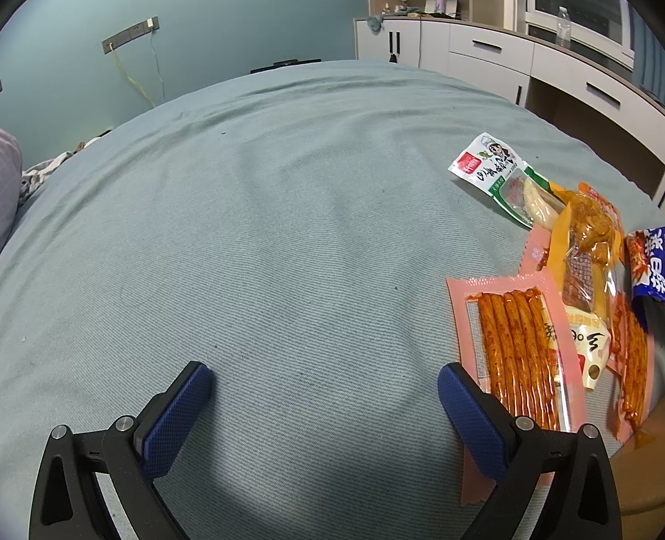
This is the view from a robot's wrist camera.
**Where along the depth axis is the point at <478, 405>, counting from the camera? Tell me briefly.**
The estimated depth of the point at <478, 405> from the camera is 0.069 meters.

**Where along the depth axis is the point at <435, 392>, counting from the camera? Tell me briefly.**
The estimated depth of the point at <435, 392> from the camera is 0.091 meters.

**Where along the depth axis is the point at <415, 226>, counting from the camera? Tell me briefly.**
The estimated depth of the point at <415, 226> from the camera is 0.150 meters.

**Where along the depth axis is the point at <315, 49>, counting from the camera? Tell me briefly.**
The estimated depth of the point at <315, 49> from the camera is 1.261 meters.

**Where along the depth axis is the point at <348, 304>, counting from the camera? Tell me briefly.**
The estimated depth of the point at <348, 304> from the camera is 0.118 meters.

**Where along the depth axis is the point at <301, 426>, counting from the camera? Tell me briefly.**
The estimated depth of the point at <301, 426> from the camera is 0.085 meters.

